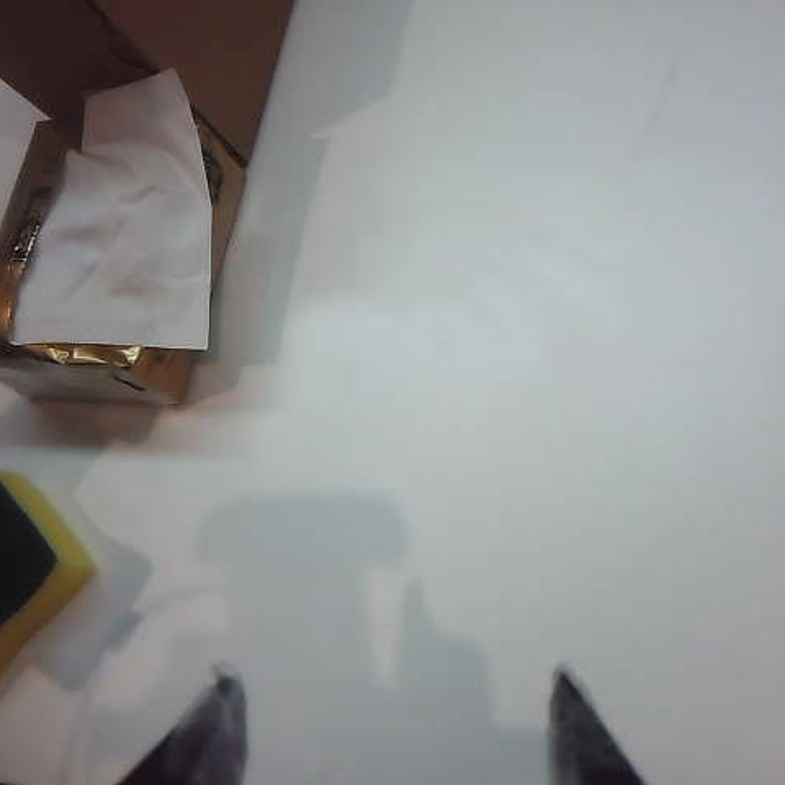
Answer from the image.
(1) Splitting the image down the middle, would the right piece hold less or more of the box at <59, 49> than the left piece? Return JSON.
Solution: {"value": "less"}
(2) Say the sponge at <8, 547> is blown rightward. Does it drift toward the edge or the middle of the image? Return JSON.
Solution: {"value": "the middle"}
